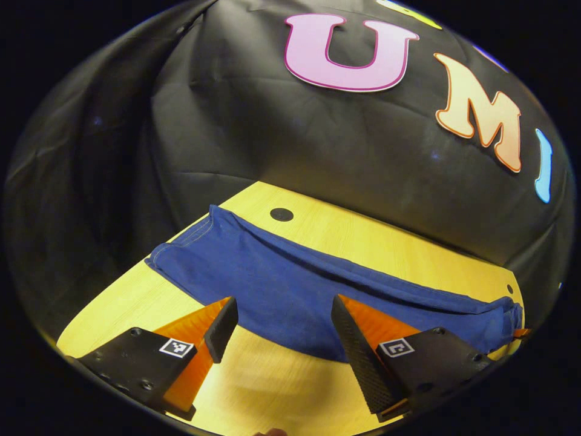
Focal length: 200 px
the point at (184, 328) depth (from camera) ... 8 cm
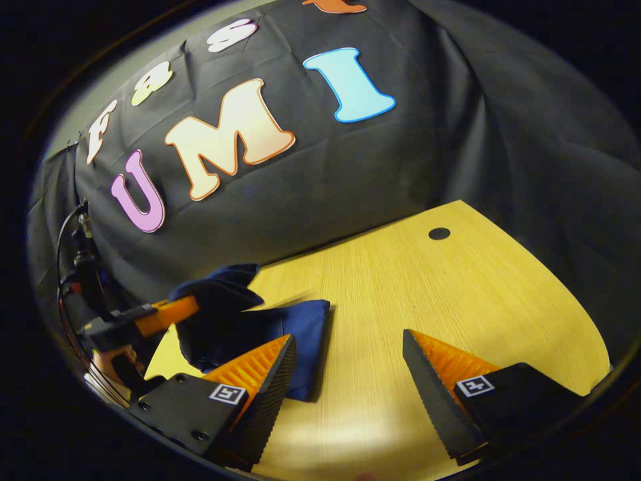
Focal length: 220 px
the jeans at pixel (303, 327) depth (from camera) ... 39 cm
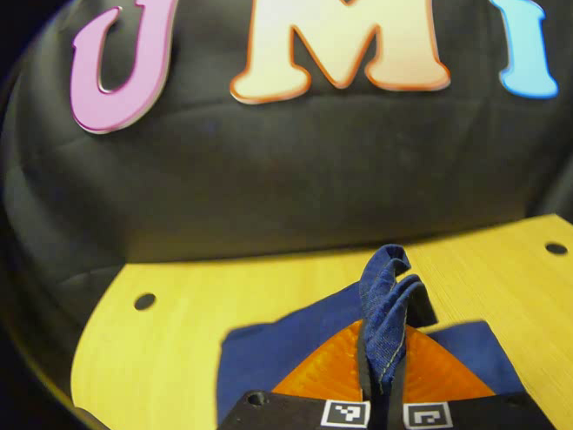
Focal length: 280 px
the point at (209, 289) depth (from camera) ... 46 cm
